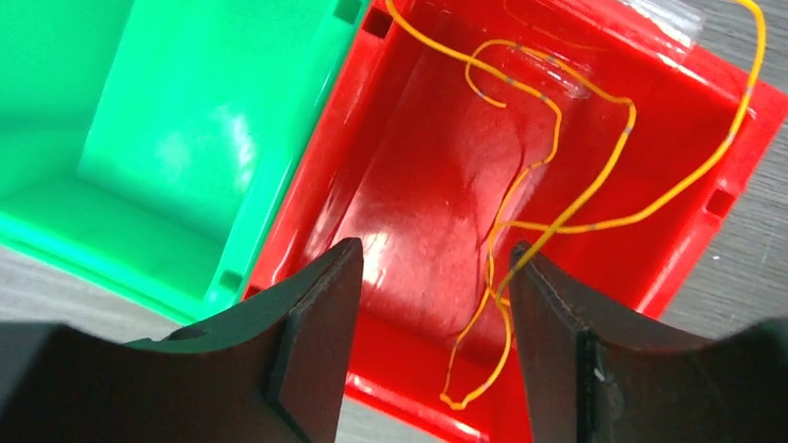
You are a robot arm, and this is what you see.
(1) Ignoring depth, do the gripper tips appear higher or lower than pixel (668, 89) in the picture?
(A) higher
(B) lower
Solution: (B)
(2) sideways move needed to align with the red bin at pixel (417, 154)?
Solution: left by 0.7 centimetres
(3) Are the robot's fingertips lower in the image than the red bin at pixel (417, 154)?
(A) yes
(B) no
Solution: (A)
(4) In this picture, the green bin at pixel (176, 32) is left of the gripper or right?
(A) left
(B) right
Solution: (A)
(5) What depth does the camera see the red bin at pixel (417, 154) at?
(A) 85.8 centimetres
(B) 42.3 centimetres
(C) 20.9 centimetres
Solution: (C)
